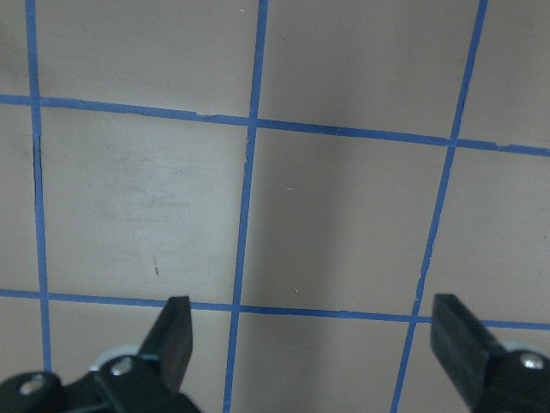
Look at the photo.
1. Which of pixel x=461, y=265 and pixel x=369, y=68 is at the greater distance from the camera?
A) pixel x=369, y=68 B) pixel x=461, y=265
B) pixel x=461, y=265
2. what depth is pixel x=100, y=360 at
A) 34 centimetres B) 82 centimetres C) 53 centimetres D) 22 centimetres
C) 53 centimetres
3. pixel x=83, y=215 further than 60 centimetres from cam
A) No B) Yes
A) No
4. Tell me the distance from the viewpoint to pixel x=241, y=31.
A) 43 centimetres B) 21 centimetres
A) 43 centimetres
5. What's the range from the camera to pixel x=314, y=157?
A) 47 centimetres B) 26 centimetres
A) 47 centimetres
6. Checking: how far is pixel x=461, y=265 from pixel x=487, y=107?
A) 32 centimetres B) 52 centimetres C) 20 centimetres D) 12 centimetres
C) 20 centimetres
